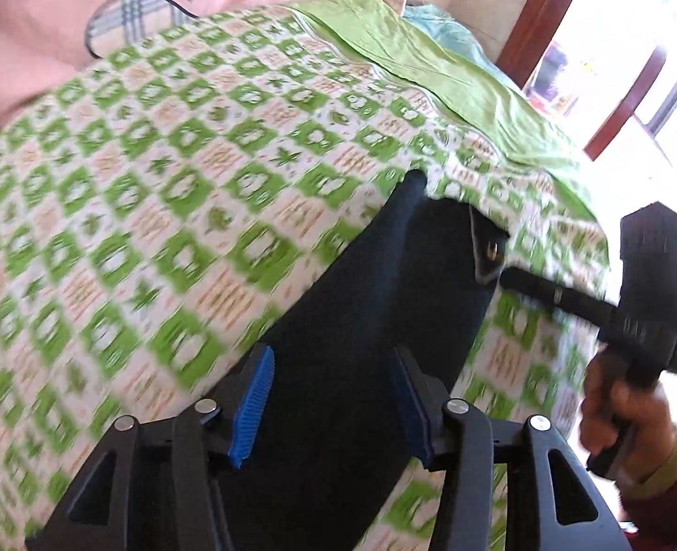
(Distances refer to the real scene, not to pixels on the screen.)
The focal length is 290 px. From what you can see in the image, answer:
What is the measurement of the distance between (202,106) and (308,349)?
263 mm

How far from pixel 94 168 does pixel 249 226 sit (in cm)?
18.0

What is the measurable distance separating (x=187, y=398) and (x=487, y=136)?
1.431 feet

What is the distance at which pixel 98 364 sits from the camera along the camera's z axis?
5.41 inches

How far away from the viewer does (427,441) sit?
0.068m

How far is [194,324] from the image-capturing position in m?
0.171

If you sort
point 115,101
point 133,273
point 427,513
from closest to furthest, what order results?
point 427,513 → point 133,273 → point 115,101

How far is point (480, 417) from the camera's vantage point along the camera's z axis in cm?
7.0

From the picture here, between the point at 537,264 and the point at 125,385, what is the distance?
1.155 ft

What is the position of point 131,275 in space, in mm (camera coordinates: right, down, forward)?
(-152, 0, 174)

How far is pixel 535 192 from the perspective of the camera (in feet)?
0.912

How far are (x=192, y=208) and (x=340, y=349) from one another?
0.157 m

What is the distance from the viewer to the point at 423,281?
19.0 centimetres

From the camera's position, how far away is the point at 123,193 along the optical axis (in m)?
0.198

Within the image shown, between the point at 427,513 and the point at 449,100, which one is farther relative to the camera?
the point at 449,100

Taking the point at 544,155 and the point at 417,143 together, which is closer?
the point at 417,143

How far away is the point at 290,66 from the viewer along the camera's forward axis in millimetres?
299

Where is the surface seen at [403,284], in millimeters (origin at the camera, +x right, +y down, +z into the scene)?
(43, 6, 188)

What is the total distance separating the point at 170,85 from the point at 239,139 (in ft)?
0.440

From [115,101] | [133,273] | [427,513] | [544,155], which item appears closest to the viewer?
[427,513]

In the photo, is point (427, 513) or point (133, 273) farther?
point (133, 273)

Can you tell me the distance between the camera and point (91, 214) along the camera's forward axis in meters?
0.180

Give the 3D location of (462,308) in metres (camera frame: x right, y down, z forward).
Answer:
(0.084, 0.022, 0.184)
